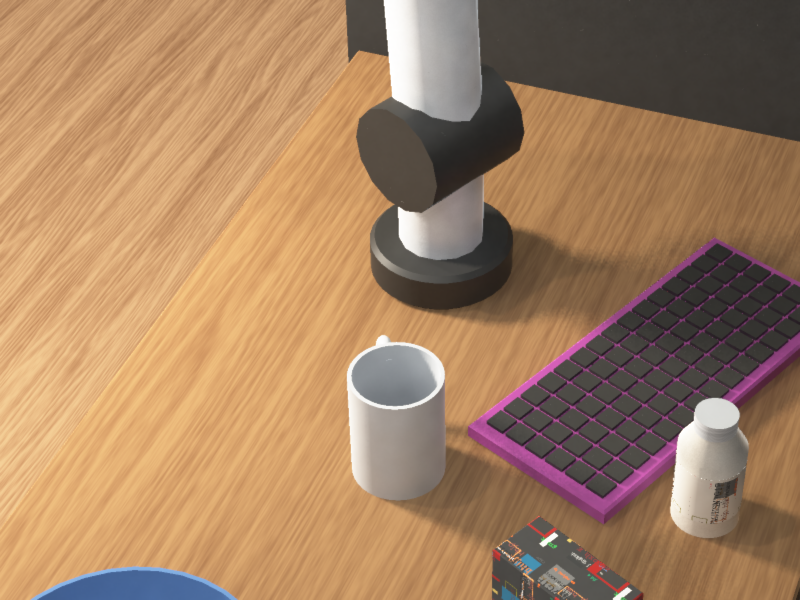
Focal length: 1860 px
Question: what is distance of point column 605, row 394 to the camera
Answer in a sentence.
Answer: The picture puts point column 605, row 394 at a depth of 1.40 m.

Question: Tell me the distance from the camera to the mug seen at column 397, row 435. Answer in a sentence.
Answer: The distance from the camera to the mug seen at column 397, row 435 is 1.30 m.

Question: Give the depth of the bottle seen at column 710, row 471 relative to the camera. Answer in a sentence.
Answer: The bottle seen at column 710, row 471 lies at roughly 1.27 m from the camera.

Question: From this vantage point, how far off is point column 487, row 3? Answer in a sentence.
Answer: The range from the camera to point column 487, row 3 is 1.70 m.

